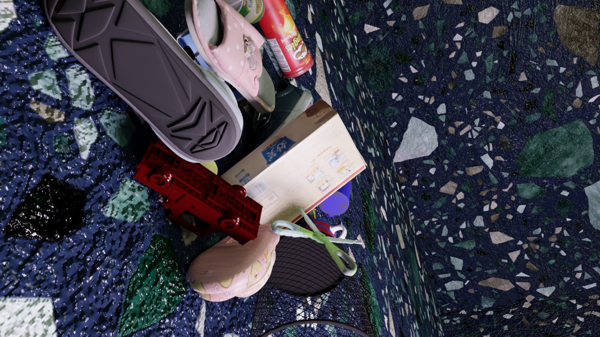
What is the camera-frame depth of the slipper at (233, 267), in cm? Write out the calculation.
Edge pixels: (194, 290), (280, 236)
Physical span across the line of sight ≈ 14.0 cm
Span in pixels = √((280 - 194)² + (290 - 236)²) = 102 px
Focal length ≈ 430 px
Depth = focal length × physical span / span in pixels = 430 × 14.0 / 102 = 59.0 cm
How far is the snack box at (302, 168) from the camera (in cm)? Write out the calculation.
Edge pixels: (248, 196), (342, 122)
Physical span across the line of sight ≈ 20.1 cm
Span in pixels = √((342 - 248)² + (196 - 122)²) = 120 px
Depth = focal length × physical span / span in pixels = 430 × 20.1 / 120 = 72.0 cm
